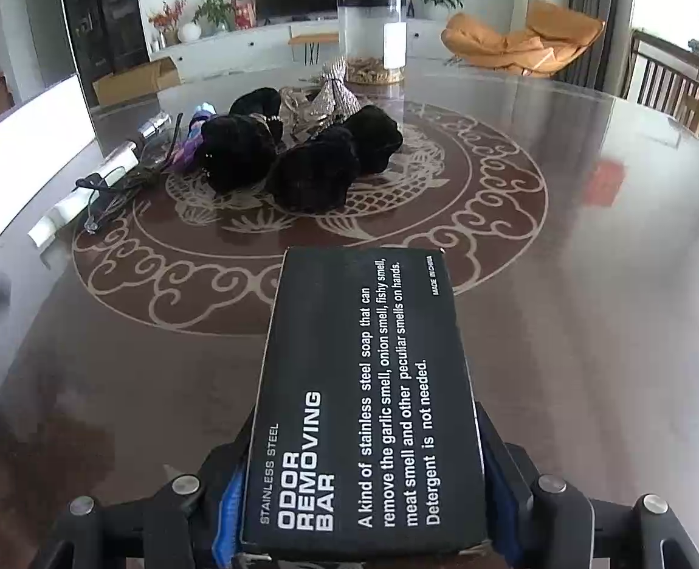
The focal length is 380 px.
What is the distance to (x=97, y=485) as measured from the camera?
10.5cm

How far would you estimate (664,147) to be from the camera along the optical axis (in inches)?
13.09

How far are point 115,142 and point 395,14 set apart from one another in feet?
1.201

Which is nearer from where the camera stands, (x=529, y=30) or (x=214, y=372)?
(x=214, y=372)

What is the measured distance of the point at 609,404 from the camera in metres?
0.119

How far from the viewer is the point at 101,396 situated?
0.437 ft

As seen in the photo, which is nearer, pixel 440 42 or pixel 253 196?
pixel 253 196

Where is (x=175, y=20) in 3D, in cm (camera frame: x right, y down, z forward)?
(-146.0, -223.3, 230.3)

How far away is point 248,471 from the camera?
0.259 ft

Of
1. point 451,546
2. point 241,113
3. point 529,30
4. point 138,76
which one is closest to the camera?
point 451,546

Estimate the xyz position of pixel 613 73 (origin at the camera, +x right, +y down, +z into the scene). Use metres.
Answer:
(1.648, -1.394, 1.663)

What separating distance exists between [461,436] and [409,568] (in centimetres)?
4.8

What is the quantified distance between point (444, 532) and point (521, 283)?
0.426 ft

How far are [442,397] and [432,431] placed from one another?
0.011 metres

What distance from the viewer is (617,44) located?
1.524m

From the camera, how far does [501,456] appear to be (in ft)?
0.265

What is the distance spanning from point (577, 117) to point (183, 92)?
56.2 centimetres

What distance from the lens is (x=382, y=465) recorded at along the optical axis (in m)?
0.080

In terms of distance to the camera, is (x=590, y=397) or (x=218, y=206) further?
(x=218, y=206)

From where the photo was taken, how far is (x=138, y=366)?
144 mm

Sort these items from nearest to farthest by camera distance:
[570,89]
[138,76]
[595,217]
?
1. [595,217]
2. [570,89]
3. [138,76]

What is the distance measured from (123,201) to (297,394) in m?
0.246

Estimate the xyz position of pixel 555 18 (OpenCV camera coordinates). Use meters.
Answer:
(1.200, -1.635, 1.569)
